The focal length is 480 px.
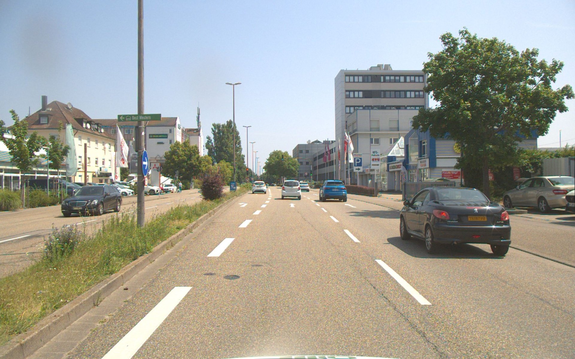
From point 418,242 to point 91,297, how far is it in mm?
8202

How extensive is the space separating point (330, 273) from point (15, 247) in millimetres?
9465

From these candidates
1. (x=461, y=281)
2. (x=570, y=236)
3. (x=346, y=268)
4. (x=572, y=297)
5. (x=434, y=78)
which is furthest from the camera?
(x=434, y=78)

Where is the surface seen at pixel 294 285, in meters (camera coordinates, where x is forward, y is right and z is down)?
(7.48, 0.03, 1.60)

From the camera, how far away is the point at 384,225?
17579 millimetres

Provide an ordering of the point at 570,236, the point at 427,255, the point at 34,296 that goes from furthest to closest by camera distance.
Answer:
the point at 570,236
the point at 427,255
the point at 34,296

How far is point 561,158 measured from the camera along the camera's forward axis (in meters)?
28.8

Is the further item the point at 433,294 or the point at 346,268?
the point at 346,268

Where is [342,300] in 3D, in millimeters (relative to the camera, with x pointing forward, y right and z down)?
(6622, 691, 1624)

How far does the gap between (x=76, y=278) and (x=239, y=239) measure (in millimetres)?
6753

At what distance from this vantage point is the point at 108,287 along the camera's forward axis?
6524 millimetres

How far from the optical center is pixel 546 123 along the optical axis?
70.8 feet

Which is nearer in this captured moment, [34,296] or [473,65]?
[34,296]

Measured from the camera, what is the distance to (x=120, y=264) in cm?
794

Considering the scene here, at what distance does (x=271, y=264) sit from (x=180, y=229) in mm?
5228

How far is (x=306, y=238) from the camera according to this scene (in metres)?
13.5

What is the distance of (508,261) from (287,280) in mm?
4906

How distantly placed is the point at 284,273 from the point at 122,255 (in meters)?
2.83

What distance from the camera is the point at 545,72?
22528mm

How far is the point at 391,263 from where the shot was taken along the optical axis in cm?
949

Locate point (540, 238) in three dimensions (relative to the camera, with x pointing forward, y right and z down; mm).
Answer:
(12785, 6553, 1566)

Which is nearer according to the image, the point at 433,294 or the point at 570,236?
the point at 433,294

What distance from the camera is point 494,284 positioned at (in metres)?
7.50
